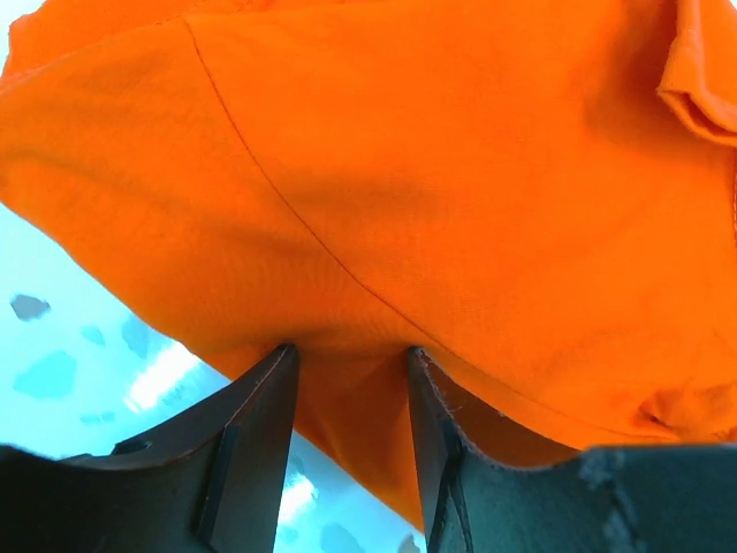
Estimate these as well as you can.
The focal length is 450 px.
| sensor-to-point (628, 228) distance | 0.161 m. |
| greater camera distance (point (473, 423), point (69, 195)) | Point (69, 195). |
| point (707, 130) depth estimate | 0.151 m. |
| point (60, 47) distance from viewpoint | 0.123 m. |
| line length point (69, 195) to point (457, 220) | 0.117 m. |
